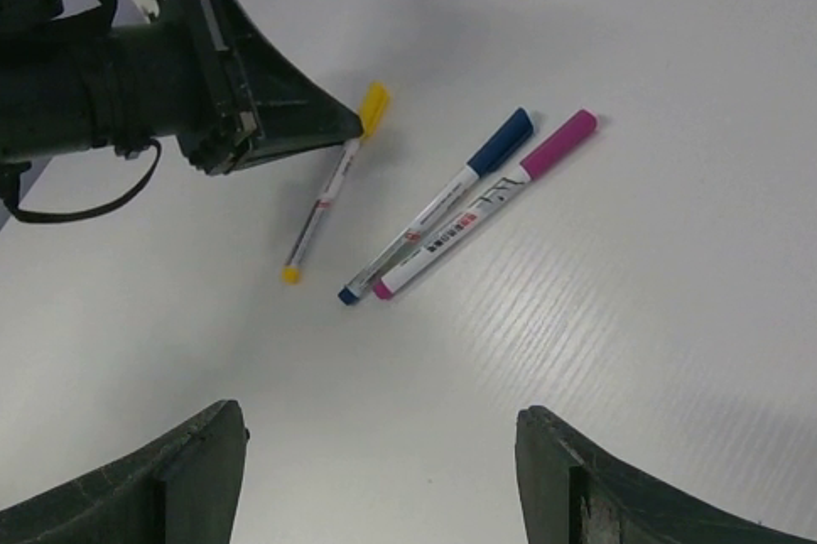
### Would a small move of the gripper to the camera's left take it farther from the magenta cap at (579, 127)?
yes

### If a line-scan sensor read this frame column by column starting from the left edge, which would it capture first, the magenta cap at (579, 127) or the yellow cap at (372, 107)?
the yellow cap

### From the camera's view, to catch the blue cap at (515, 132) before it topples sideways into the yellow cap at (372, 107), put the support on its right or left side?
left

